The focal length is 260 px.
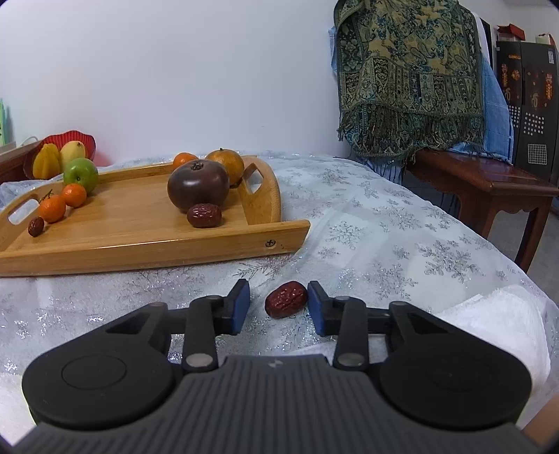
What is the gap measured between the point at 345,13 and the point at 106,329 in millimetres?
822

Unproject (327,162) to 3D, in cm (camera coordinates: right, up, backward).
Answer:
(10.7, 13.0, -53.9)

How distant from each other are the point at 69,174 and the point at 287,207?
0.311 metres

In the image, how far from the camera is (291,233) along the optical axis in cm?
19.7

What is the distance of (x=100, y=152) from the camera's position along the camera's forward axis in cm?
62.8

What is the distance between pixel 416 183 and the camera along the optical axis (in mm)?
637

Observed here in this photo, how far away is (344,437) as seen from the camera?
3.3 centimetres

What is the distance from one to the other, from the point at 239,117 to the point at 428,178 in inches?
20.93

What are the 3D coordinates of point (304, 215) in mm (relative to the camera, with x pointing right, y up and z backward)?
(28, 8, -268)

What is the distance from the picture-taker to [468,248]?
22.9 cm

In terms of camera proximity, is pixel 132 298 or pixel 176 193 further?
pixel 176 193

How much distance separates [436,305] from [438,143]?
0.664 meters

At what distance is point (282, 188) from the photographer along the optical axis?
0.340 m

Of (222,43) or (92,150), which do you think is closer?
(92,150)

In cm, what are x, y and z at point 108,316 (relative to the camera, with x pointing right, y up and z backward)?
(-11.3, -6.3, -14.1)

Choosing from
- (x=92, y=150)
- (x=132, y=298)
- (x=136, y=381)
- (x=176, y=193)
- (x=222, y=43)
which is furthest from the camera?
(x=222, y=43)

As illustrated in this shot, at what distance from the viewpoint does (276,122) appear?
0.707 metres

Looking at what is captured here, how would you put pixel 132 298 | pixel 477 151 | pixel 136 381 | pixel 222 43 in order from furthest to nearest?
pixel 477 151, pixel 222 43, pixel 132 298, pixel 136 381

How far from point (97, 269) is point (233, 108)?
2.004 feet

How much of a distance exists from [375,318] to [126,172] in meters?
0.413

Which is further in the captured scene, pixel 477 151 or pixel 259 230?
pixel 477 151

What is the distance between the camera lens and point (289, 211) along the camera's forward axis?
0.914ft

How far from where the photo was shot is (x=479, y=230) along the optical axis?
431mm
